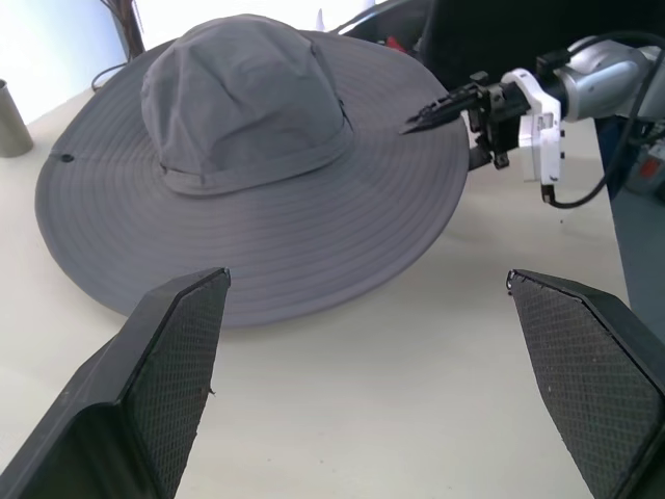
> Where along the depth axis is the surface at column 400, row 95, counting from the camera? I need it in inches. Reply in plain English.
About 15.9 in from the camera.
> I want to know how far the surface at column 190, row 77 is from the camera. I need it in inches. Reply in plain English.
12.0 in or so.
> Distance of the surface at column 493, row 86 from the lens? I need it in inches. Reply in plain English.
Roughly 12.7 in.
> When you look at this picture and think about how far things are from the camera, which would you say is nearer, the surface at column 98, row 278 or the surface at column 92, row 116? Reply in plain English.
The surface at column 98, row 278 is nearer.
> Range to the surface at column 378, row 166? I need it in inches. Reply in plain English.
Around 13.6 in.
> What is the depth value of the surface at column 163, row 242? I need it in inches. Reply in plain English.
Maybe 12.2 in.
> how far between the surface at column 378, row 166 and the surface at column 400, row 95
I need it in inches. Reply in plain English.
Estimated: 4.1 in.
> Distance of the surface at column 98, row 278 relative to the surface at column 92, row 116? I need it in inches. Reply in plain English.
Around 7.3 in, point to point.
